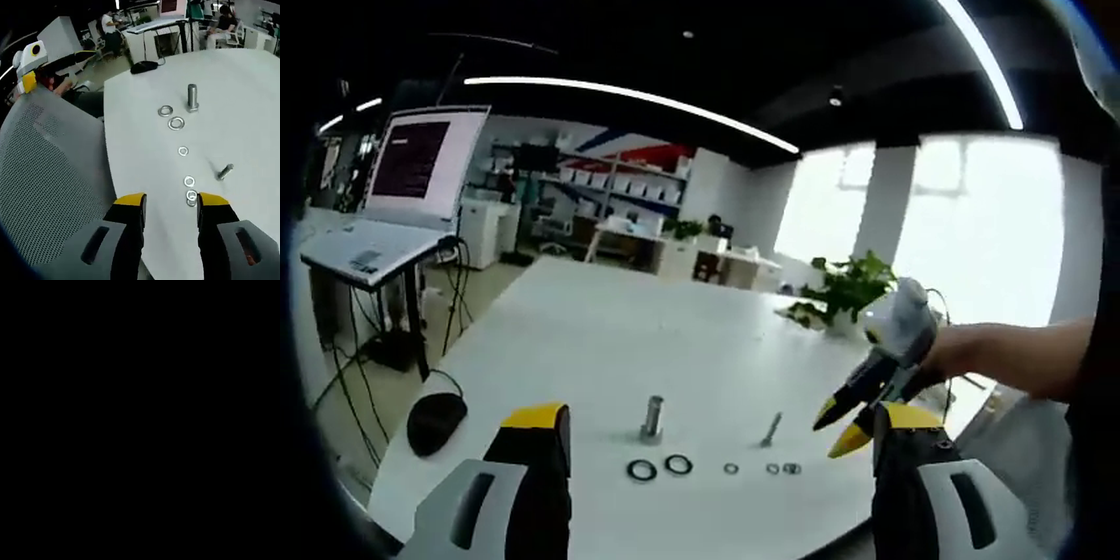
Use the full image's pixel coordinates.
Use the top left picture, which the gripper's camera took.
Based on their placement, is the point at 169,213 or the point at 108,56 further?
the point at 108,56

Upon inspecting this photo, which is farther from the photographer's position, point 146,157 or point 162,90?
point 162,90

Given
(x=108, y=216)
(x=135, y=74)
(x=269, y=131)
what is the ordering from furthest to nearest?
(x=135, y=74) > (x=269, y=131) > (x=108, y=216)

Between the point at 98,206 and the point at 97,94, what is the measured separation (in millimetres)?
799

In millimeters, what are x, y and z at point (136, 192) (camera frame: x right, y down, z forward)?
(-10, 95, 212)

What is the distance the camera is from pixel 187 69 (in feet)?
1.201

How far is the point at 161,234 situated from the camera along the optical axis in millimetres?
159

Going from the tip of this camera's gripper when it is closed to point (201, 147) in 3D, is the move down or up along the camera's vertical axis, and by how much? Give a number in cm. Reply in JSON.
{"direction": "up", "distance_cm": 4.0}

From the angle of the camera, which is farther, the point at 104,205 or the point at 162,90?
the point at 162,90

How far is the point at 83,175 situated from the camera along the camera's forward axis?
0.227m

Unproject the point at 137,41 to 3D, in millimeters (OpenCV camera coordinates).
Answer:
(-127, -1485, 1445)

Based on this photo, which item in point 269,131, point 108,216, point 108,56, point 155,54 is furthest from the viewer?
point 108,56

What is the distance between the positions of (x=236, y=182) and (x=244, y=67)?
18.42 inches

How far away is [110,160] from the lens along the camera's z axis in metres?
0.266

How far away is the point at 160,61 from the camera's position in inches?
17.85

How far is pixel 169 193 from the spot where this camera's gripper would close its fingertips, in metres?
0.077

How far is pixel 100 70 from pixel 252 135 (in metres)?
3.700

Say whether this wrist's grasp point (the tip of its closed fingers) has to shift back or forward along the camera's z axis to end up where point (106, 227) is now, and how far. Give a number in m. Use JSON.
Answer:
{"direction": "back", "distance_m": 0.063}

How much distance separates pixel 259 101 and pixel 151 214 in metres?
0.390

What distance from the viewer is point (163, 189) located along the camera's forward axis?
0.198 metres

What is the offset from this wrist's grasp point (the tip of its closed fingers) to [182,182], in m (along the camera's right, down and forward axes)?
(0.031, 0.019, 0.069)

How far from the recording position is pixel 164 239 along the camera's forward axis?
15.2 cm

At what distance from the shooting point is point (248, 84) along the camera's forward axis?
0.247m

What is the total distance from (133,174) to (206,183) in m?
0.135

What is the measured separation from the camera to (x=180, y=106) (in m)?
0.281

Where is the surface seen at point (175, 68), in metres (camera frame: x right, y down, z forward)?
(0.118, -0.267, 0.388)

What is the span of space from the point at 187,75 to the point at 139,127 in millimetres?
244
